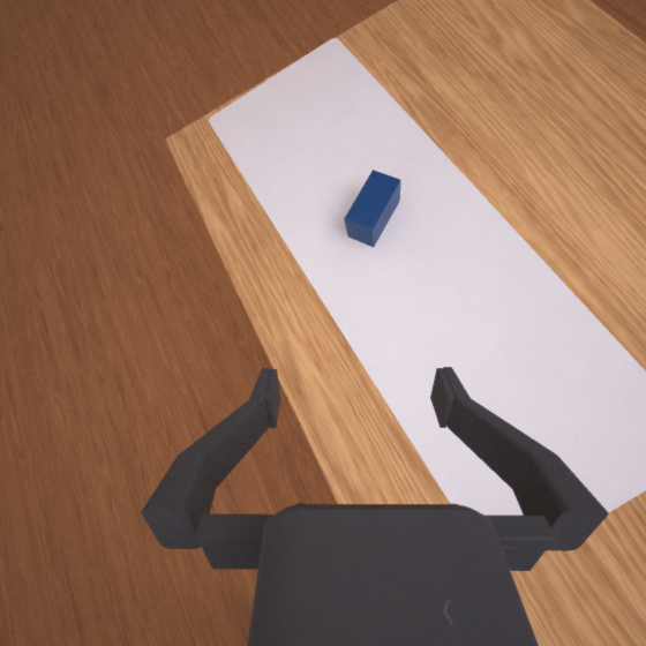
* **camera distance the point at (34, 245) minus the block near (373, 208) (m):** 1.0
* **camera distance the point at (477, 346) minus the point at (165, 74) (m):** -1.1
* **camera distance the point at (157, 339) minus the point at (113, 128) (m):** -0.3
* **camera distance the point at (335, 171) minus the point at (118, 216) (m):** -0.9
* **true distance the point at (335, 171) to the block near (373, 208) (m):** 0.1
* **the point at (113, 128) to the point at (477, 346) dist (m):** 1.7
